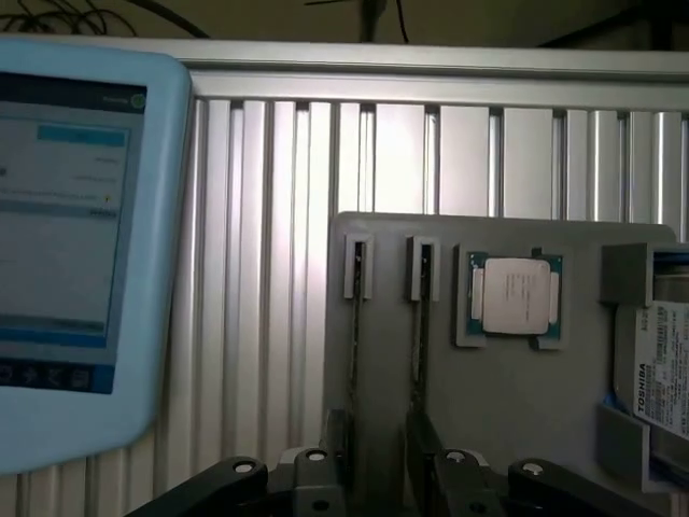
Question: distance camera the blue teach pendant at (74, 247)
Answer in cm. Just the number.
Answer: 22.5

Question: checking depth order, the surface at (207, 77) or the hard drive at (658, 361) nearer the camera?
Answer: hard drive at (658, 361)

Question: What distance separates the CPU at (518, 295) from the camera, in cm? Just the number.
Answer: 23.6

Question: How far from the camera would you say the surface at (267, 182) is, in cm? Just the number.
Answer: 26.0

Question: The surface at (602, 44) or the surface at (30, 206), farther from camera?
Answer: surface at (602, 44)

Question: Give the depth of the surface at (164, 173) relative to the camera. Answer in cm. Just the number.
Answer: 22.4

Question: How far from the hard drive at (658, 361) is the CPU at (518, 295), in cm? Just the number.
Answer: 7.2

